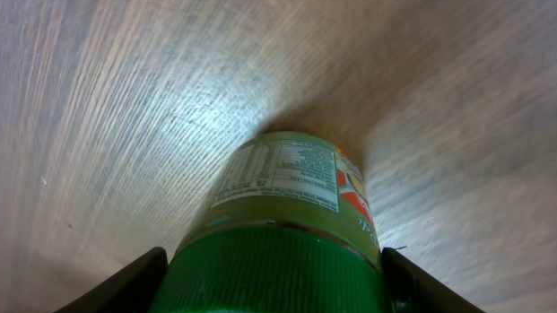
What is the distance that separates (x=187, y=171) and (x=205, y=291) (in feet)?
0.34

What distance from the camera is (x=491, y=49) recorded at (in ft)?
0.32

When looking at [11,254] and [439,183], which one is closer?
[439,183]

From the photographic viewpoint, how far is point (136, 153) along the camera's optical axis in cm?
16.4

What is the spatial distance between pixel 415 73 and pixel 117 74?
135mm

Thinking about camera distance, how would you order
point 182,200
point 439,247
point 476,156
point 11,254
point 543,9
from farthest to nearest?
point 11,254, point 182,200, point 439,247, point 476,156, point 543,9

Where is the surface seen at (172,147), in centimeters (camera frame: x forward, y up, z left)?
(15.4, 0.5, 5.7)

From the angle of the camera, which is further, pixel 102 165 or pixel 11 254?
pixel 11 254

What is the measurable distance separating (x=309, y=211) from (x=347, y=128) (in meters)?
0.05

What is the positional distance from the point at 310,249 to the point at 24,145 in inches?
8.49

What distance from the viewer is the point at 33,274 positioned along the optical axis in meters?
0.29

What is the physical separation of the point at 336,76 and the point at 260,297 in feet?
0.28

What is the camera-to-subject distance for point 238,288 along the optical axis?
0.07 metres

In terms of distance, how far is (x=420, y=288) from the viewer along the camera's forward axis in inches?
2.68

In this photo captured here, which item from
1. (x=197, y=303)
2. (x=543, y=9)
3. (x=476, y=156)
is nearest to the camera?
(x=197, y=303)

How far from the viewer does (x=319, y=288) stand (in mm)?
66

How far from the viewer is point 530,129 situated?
104 millimetres

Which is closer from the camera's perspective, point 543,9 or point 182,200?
point 543,9

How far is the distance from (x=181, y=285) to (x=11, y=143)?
204 millimetres

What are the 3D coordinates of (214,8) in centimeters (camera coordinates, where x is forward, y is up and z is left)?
(11.4, 5.9, 2.5)

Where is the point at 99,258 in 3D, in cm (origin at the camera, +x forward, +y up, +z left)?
(23.5, -8.4, 14.8)

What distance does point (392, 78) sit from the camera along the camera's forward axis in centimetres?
10.8

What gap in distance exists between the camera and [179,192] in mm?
170
